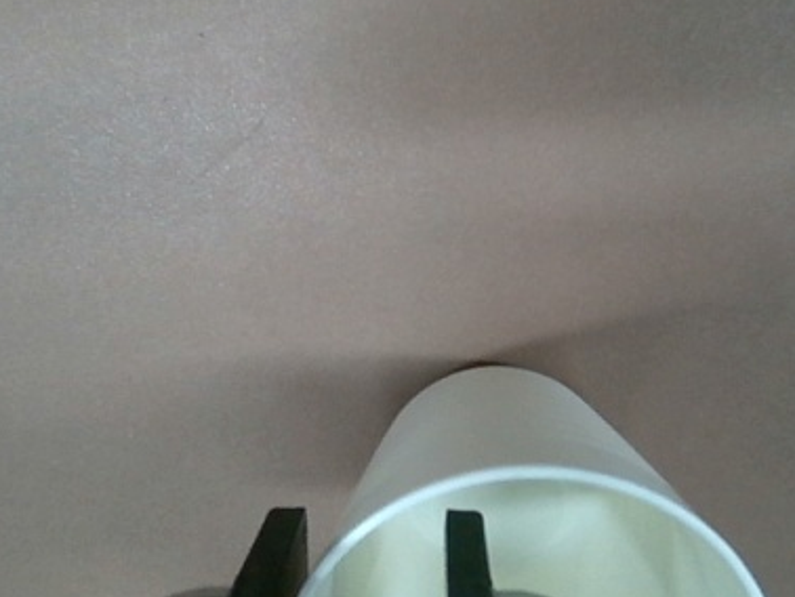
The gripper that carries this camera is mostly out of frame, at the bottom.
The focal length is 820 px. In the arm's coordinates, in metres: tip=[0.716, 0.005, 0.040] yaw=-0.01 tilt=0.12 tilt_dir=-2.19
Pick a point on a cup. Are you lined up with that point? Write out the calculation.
Cup: pixel (587, 526)
Where the gripper would land: (377, 562)
Offset right in the picture: about 0.048 m
Offset up in the picture: about -0.004 m
Picture right, in the arm's axes = (cos(yaw), sin(yaw)) = (cos(-0.01), sin(-0.01)) = (1.000, -0.010)
Picture up, in the arm's axes = (-sin(yaw), cos(yaw)) = (0.010, 1.000)
Move = offset right * picture right + offset up * picture up = 0.048 * (1.000, -0.010) + (-0.004) * (0.010, 1.000) = (0.048, -0.004) m
Goal = tip + move = (0.716, 0.005) + (0.048, -0.004) = (0.764, 0.001) m
Distance to move = sqrt(0.048^2 + (-0.004)^2) = 0.048 m
Lined up (within 0.02 m)? 0.048 >= 0.02, so no
